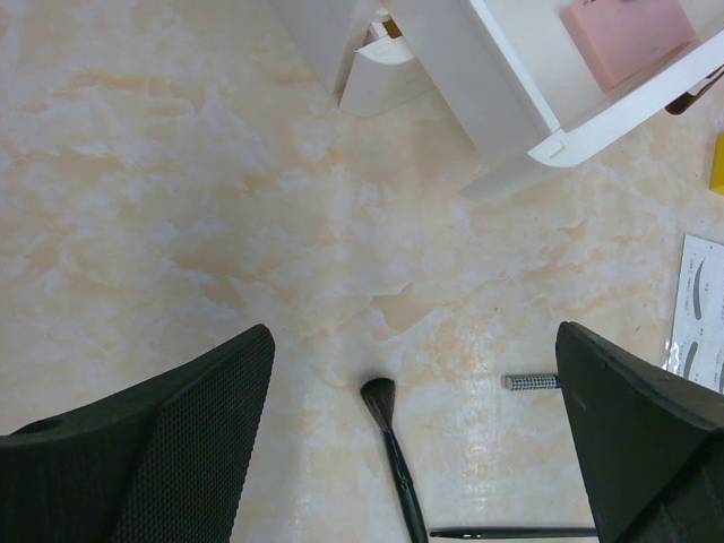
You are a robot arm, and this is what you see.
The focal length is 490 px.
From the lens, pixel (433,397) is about 327 mm away.
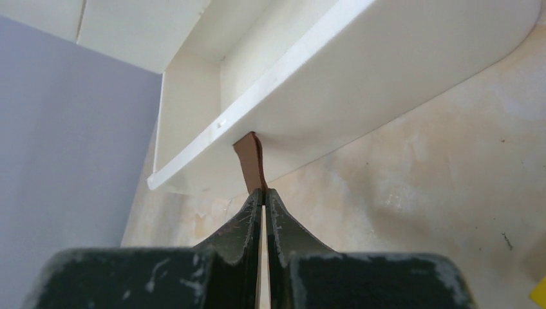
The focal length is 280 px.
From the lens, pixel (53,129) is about 527 mm away.
